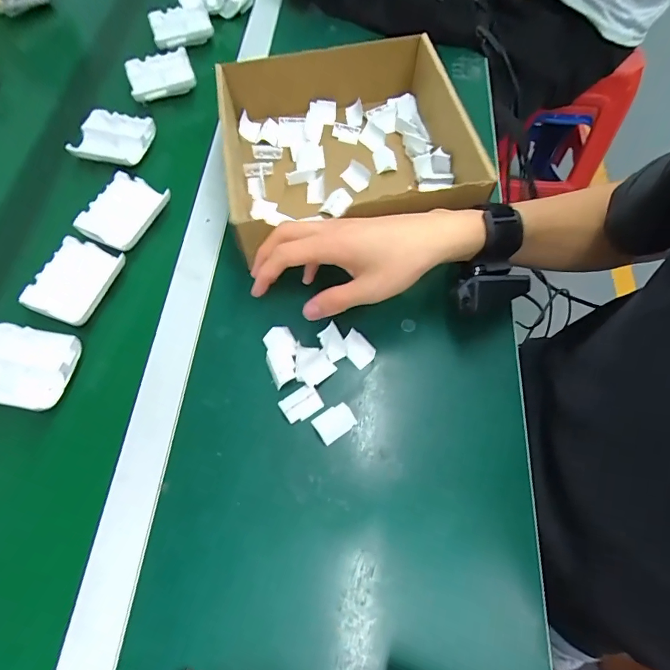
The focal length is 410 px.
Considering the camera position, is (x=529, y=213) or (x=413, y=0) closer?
(x=529, y=213)

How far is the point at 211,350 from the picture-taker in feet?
1.247

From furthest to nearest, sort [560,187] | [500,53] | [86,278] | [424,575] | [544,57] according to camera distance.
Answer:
[560,187] > [544,57] > [500,53] > [86,278] > [424,575]

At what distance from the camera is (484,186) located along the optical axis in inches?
14.34

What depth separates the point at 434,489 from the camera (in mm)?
334

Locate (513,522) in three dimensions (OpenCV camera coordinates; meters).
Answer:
(0.141, 0.148, 0.324)

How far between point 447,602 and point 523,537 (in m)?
0.077

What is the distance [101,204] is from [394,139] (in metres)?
0.333

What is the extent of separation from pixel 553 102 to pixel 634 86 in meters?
0.248

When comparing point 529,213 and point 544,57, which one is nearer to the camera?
point 529,213

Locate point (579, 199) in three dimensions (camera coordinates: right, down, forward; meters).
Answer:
(0.215, -0.119, 0.362)

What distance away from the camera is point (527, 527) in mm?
322

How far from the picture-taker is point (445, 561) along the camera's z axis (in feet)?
1.036

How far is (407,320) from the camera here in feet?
1.302

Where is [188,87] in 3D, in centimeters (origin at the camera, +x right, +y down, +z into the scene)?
(-18.6, -31.3, 53.0)

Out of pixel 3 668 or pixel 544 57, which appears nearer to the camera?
pixel 3 668

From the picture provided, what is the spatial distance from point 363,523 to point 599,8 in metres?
0.934

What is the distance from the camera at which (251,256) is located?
1.252 feet

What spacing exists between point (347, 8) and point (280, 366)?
522mm

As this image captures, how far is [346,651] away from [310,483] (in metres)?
0.115

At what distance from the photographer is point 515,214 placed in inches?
13.22

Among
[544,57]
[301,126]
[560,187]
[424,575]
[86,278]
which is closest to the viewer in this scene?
[424,575]

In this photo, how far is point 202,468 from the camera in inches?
13.48
